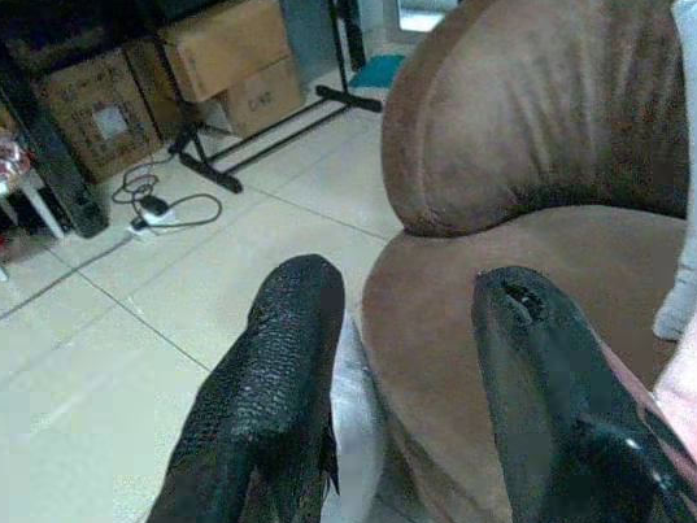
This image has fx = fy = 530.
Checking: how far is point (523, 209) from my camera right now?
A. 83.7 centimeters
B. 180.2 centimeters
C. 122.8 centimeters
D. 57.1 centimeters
A
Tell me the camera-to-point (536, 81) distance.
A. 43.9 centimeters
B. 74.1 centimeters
B
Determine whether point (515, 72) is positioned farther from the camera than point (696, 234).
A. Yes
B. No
A
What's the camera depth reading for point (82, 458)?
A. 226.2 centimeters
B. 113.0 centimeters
B
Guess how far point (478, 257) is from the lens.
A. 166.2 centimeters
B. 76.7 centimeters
B
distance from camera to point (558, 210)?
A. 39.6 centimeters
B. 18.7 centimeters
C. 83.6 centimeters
C
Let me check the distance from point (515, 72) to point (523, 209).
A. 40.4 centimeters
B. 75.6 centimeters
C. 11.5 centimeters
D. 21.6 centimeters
D
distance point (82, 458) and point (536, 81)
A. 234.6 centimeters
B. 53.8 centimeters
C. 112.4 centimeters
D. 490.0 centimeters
C
